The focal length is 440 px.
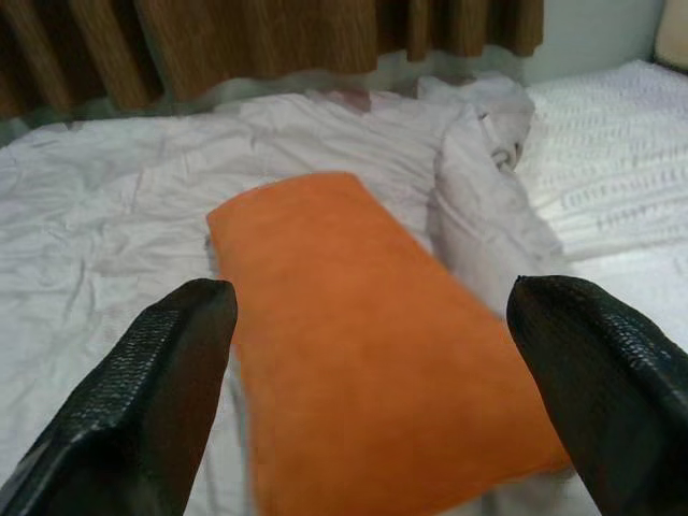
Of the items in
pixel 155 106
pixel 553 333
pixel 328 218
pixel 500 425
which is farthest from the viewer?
pixel 155 106

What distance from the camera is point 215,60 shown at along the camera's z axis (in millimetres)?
1015

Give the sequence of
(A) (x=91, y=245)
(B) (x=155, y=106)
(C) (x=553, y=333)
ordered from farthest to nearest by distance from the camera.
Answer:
(B) (x=155, y=106) > (A) (x=91, y=245) > (C) (x=553, y=333)

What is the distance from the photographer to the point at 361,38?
36.59 inches

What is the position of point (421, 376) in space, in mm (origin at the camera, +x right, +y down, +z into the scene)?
(51, 82, 300)

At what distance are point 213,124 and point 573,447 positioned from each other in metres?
1.04

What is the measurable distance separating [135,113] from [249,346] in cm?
87.7

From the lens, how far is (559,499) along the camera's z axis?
0.30m

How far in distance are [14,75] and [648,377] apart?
4.053 feet

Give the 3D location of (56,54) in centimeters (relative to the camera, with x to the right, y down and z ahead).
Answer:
(-61.7, -43.1, 91.5)

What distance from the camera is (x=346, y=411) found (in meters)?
0.29

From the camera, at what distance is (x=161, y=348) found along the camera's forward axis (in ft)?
0.22

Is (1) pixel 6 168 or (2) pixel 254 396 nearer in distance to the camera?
(2) pixel 254 396

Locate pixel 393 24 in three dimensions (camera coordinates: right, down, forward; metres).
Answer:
(0.108, -0.541, 1.004)

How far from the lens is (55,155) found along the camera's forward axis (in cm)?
94.0

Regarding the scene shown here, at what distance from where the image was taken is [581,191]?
28.78 inches

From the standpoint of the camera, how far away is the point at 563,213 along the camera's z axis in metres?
0.68

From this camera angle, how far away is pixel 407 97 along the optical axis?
1.10 m

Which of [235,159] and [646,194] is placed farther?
[235,159]

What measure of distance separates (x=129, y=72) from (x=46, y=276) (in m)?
0.54

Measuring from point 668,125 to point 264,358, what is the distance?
3.166ft

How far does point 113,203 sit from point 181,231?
18.1 centimetres

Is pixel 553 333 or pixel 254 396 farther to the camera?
pixel 254 396
